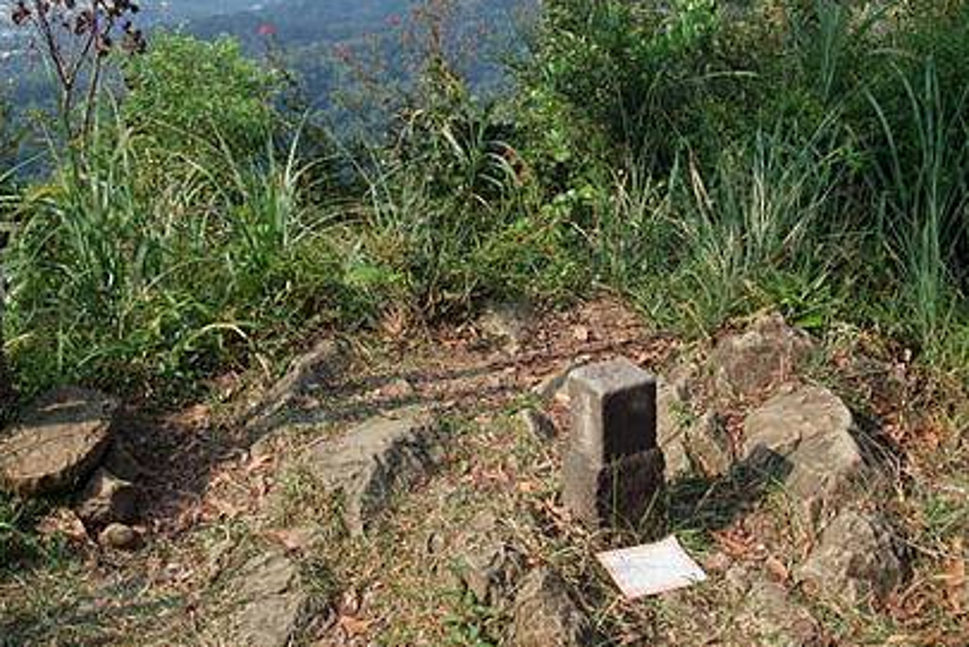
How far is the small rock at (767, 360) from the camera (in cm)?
299.7
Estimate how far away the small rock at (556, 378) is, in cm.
307.0
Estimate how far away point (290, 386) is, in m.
3.056
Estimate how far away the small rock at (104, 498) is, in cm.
257.2
